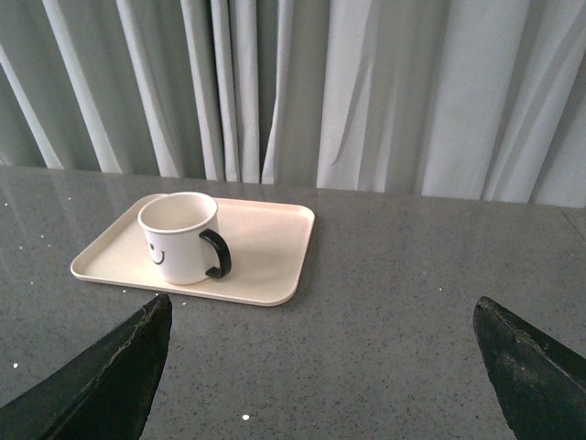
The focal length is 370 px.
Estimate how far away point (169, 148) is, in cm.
70.7
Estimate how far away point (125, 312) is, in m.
0.428
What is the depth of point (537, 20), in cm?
47.5
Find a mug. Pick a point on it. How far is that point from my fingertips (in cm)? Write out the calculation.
Where the fingertips would meet: pixel (321, 306), depth ≈ 10.0 cm
Mug: pixel (188, 249), depth ≈ 43.0 cm
Ahead = object depth − fingertip depth = 43.0 − 10.0 = 33.0 cm
Right of the fingertips ≈ -13.2 cm
Down from the fingertips ≈ 0.7 cm
Total distance = √(ahead² + right² + down²) = √(33.0² + (-13.2)² + 0.7²) = 35.5 cm
